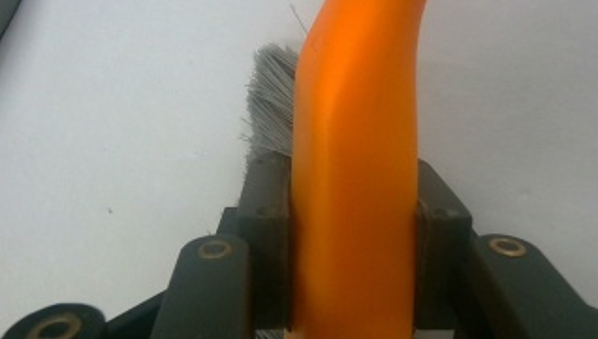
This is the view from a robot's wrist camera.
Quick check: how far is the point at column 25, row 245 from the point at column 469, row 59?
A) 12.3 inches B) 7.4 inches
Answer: B) 7.4 inches
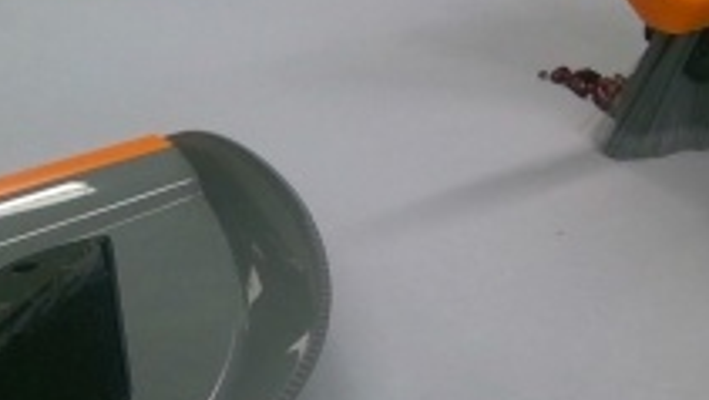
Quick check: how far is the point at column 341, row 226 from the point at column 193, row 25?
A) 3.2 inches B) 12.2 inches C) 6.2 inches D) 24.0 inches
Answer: C) 6.2 inches
